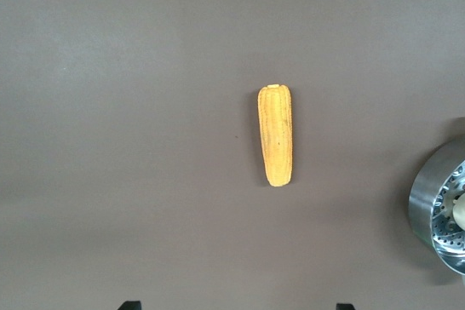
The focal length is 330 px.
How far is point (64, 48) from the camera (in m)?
0.48
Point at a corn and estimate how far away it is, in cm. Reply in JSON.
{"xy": [273, 96], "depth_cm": 47.6}
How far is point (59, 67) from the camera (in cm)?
48.8
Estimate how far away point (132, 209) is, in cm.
56.1
